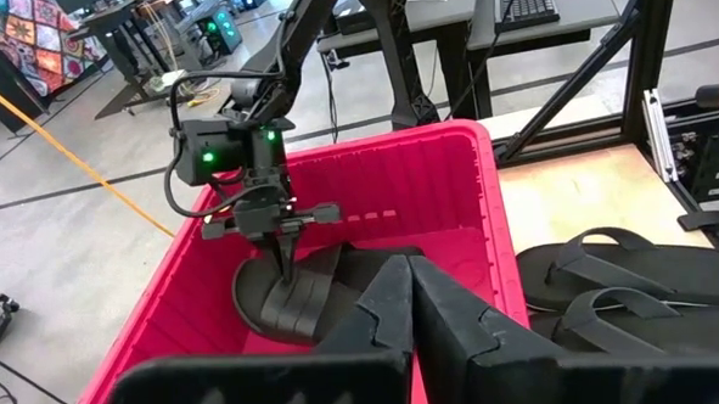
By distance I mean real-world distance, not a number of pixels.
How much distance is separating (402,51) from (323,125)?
236.5cm

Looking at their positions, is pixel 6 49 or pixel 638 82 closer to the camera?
pixel 638 82

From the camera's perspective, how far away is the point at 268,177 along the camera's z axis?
1.604 feet

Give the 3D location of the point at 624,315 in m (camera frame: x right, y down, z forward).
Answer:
(0.323, 0.139, 0.467)

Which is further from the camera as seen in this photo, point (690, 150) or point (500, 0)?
point (500, 0)

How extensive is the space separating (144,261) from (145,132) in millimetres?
2009

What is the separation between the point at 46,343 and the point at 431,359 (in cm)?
274.8

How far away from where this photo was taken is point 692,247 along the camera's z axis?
0.508 m

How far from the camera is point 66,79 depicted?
16.749 feet

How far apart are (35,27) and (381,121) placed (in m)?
4.728

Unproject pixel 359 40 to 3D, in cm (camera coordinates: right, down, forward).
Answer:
(0.0, -46.3, 112.5)

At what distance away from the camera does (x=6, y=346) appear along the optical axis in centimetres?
220.9

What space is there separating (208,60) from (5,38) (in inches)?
88.93

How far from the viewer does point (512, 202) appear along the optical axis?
686 mm

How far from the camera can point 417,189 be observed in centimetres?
63.3

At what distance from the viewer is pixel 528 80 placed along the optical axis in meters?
2.547

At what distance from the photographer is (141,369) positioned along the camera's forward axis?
3.6 centimetres

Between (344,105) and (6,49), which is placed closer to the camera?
(344,105)

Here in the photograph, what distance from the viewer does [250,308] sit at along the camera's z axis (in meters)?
0.514

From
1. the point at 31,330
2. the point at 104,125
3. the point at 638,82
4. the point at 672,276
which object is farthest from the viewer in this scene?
the point at 104,125

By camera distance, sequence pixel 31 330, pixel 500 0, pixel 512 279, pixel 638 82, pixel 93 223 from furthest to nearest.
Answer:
pixel 93 223
pixel 31 330
pixel 500 0
pixel 638 82
pixel 512 279

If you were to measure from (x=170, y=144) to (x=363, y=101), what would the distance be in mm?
1781

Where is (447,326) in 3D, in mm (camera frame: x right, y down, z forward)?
(15, 22, 69)
